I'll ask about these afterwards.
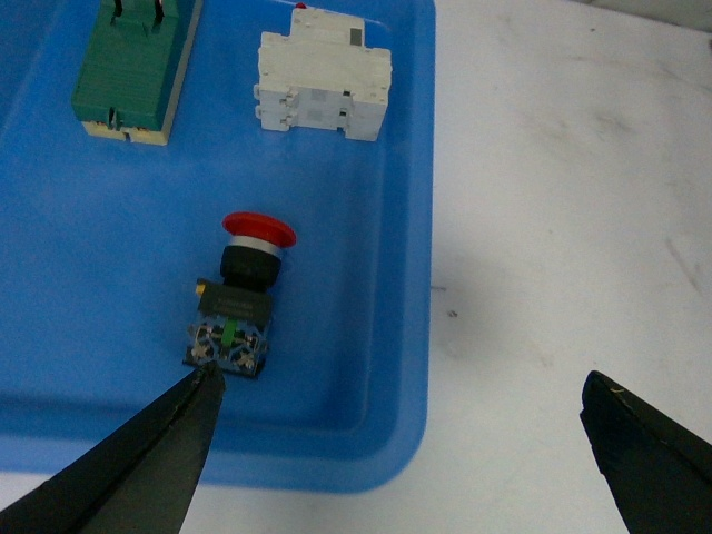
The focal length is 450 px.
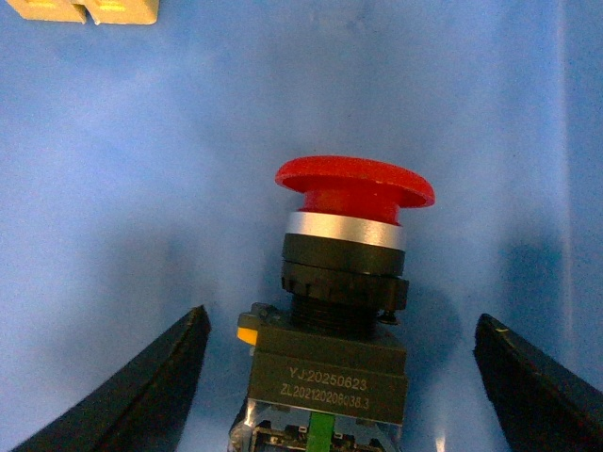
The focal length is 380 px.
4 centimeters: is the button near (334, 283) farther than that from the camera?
yes
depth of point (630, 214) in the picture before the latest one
30.4 centimeters
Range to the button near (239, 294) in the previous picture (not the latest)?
20.2 centimeters
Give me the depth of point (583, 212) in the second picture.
10.7 centimeters
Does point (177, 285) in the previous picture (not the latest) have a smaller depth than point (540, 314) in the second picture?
no
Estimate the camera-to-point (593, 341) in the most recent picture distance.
10.1 centimeters
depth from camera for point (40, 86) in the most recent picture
11.8 centimeters
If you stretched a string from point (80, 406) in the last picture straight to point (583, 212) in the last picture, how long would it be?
13.2 centimeters
